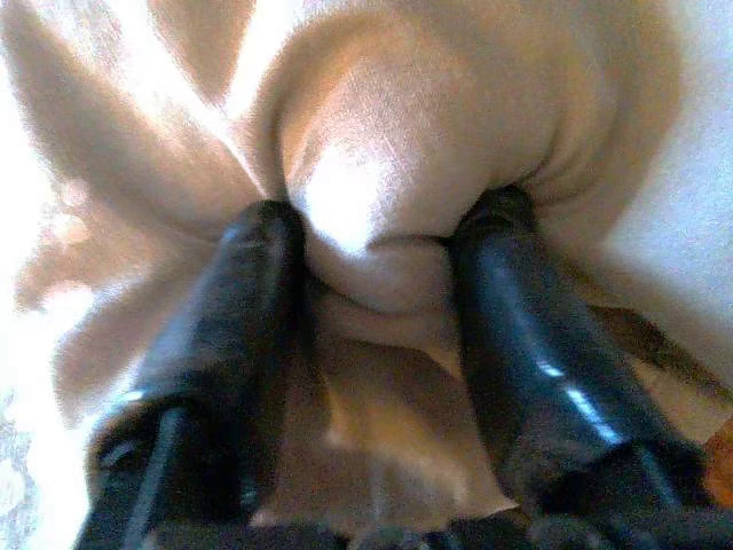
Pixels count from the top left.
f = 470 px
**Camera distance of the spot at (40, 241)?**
9 cm

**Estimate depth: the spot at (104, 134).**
8 cm

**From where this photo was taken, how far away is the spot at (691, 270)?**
8 cm

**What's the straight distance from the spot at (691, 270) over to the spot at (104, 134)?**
11 cm

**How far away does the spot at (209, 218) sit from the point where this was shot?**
9 cm

